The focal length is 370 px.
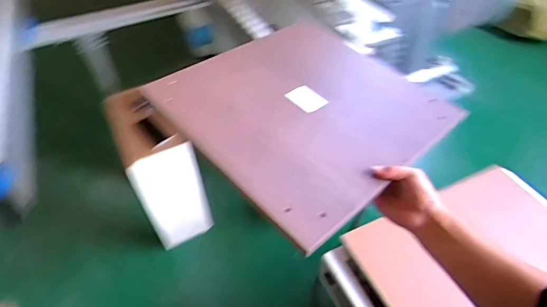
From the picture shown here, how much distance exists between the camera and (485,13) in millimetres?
1365

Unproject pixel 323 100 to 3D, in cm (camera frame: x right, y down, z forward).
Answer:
(8.8, -9.2, 65.1)

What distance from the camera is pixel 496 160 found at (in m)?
1.71

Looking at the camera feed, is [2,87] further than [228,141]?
Yes

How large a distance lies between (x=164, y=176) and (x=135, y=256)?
511 mm

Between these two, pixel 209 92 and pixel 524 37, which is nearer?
pixel 209 92

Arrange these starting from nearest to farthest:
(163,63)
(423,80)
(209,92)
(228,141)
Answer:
(228,141) < (209,92) < (423,80) < (163,63)

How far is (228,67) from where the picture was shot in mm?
690

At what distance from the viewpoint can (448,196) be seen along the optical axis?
3.534ft

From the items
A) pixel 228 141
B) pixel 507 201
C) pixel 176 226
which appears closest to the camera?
pixel 228 141

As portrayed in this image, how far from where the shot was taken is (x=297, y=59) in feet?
2.35

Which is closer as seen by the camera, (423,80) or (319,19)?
(319,19)

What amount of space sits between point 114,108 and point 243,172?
0.96m

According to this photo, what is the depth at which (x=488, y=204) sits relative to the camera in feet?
3.44

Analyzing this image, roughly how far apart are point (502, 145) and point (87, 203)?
6.136ft

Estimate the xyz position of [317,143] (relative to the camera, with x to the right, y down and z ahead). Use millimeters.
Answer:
(70, -15, 591)

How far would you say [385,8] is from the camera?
1.05m

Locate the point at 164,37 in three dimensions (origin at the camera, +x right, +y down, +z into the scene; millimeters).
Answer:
(-529, -562, 1817)

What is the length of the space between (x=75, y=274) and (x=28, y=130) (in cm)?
83.0

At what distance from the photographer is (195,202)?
146.5 centimetres

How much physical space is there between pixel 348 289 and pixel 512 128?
1.26m

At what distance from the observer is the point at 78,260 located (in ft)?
5.05

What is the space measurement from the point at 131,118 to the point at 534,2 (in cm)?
188.7
